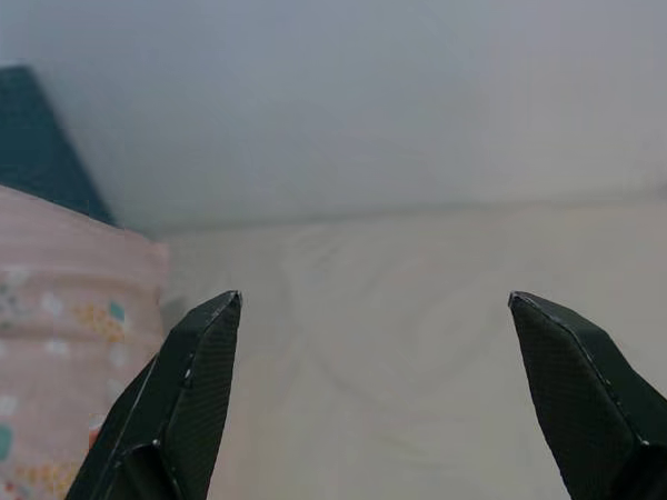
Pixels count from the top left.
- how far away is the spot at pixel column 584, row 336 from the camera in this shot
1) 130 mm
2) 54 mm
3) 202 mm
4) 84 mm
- 4
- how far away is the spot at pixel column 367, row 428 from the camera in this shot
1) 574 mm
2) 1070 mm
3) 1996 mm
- 1
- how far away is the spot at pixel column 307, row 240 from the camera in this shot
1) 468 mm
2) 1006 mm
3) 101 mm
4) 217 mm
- 2
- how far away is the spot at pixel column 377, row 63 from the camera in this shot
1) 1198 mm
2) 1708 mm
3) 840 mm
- 3
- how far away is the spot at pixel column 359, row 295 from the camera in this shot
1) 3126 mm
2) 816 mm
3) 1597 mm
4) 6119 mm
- 2
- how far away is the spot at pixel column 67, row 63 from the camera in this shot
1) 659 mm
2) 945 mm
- 2
